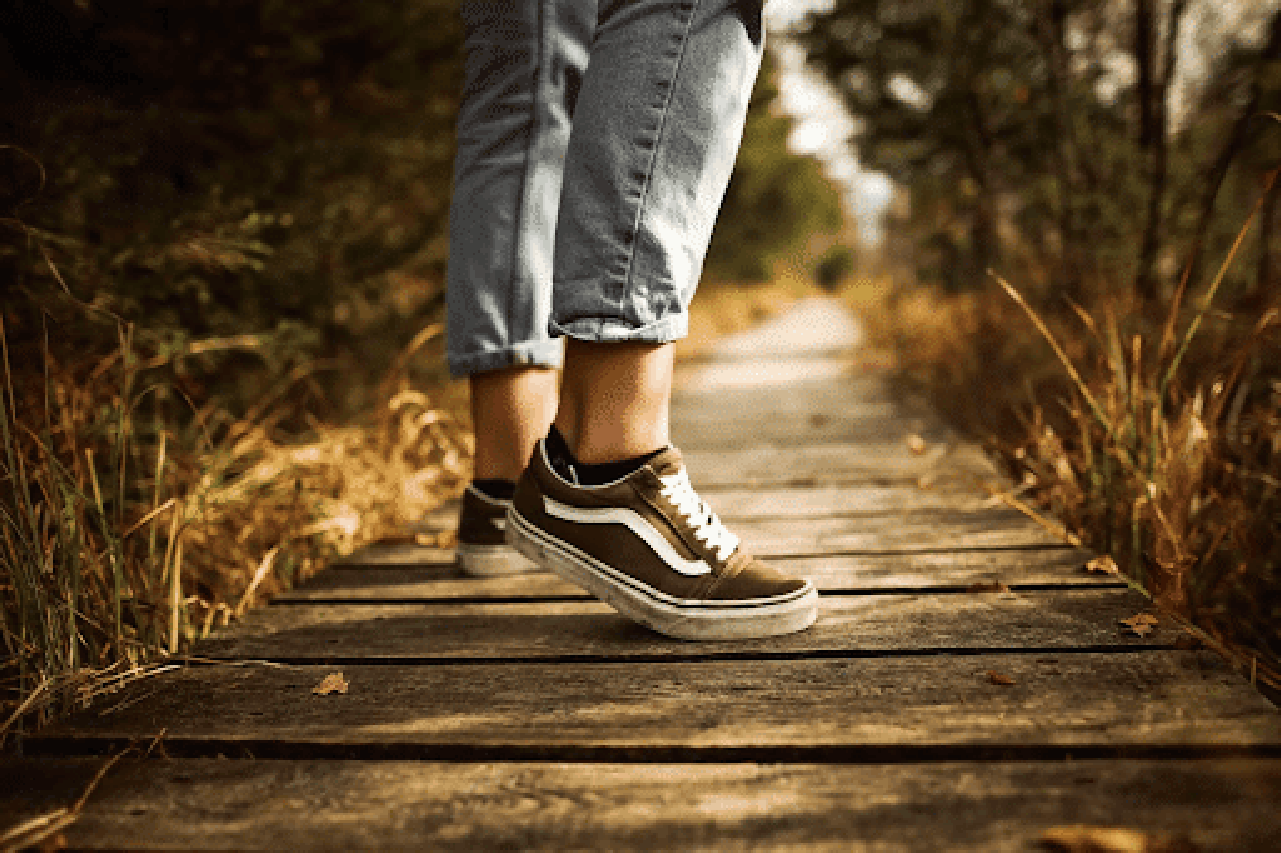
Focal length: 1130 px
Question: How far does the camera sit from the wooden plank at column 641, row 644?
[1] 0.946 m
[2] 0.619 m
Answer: 1

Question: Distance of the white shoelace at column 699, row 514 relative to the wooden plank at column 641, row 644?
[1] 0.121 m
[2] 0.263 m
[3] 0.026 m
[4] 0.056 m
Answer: 1

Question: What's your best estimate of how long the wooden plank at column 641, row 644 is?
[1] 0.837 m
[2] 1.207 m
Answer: 1

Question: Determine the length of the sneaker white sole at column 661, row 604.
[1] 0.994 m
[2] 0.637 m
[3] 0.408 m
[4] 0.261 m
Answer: 4

